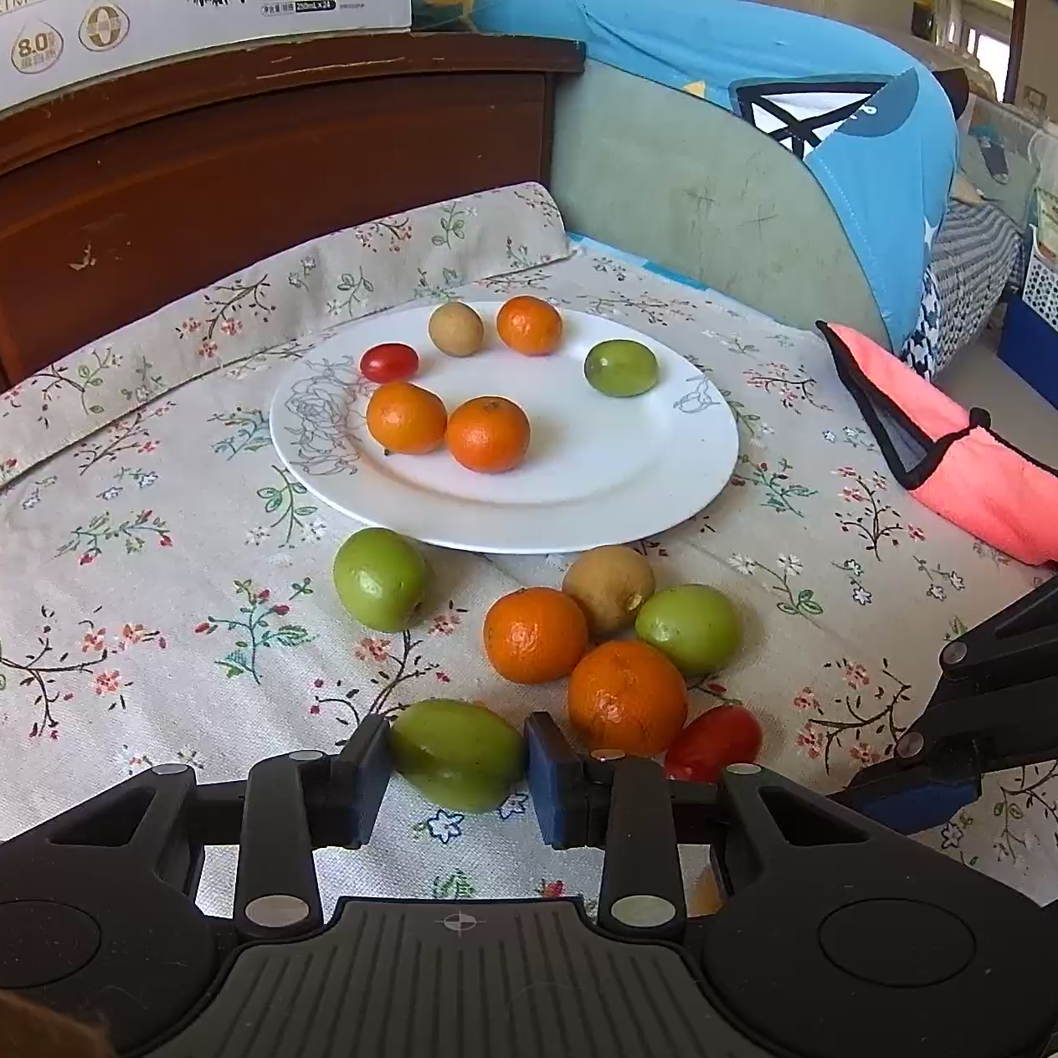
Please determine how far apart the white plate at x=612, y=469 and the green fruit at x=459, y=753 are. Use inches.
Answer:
5.8 in
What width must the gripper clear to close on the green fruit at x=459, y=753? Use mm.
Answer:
32 mm
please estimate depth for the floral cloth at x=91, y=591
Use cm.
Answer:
20.5 cm
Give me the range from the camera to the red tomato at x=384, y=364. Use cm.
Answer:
27.3 cm
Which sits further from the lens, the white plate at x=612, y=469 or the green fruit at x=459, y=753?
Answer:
The white plate
